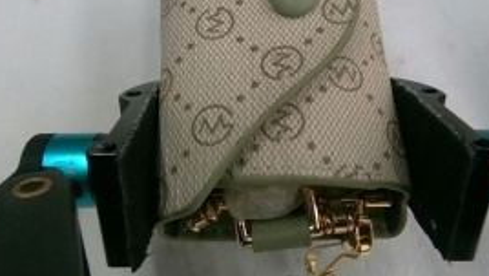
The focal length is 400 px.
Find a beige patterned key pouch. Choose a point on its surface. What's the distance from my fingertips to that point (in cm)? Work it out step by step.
Where the fingertips would meet: pixel (277, 154), depth: about 11.2 cm
Beige patterned key pouch: pixel (280, 119), depth: about 8.3 cm
Ahead = object depth - fingertip depth = 8.3 - 11.2 = -2.9 cm
Right of the fingertips: about -0.2 cm
Down from the fingertips: about -0.9 cm
Straight-line distance = sqrt(ahead^2 + right^2 + down^2) = sqrt((-2.9)^2 + (-0.2)^2 + (-0.9)^2) = 3.0 cm
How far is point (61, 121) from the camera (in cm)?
13.5
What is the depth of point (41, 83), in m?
0.14
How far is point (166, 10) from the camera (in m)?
0.10
